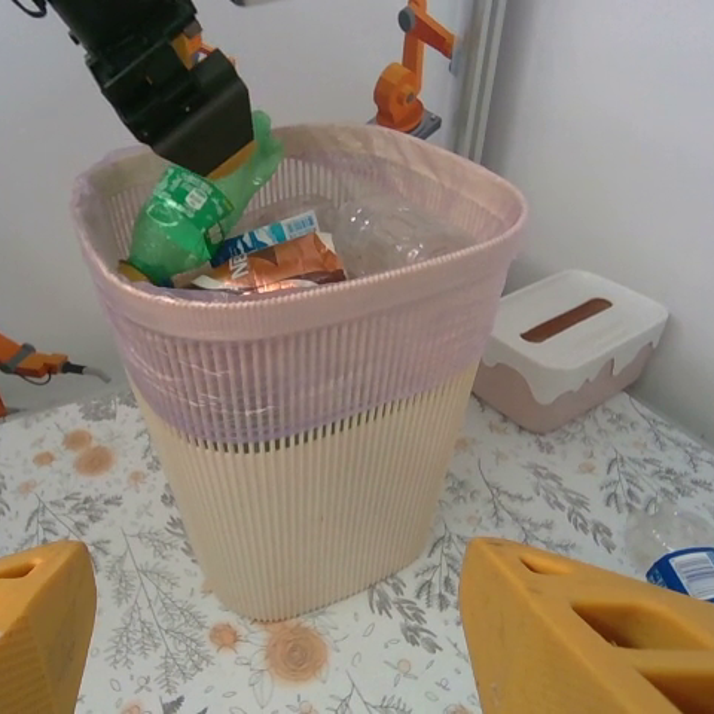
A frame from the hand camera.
Question: If the gripper visits the green bottle near <191, 211> and then comes home, is the outward part of the trip rightward as seen from the wrist camera?
Answer: no

Question: Pulling the green bottle near <191, 211> to centre it in the picture: is the leading edge its left or right side?
Answer: right

